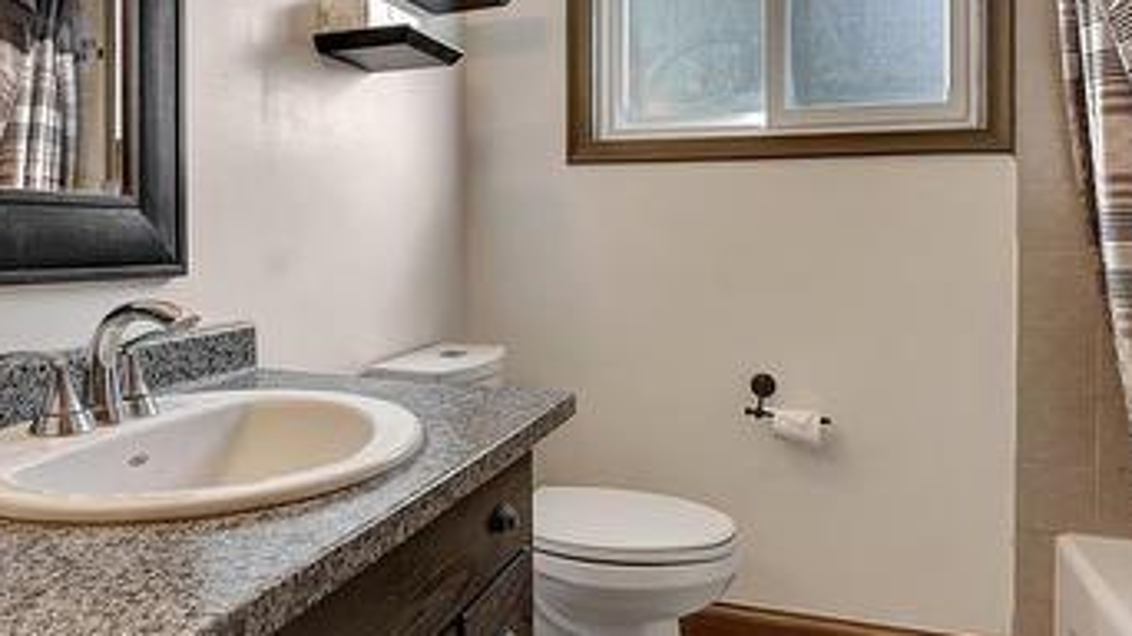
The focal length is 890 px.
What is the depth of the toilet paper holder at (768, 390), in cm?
208.6
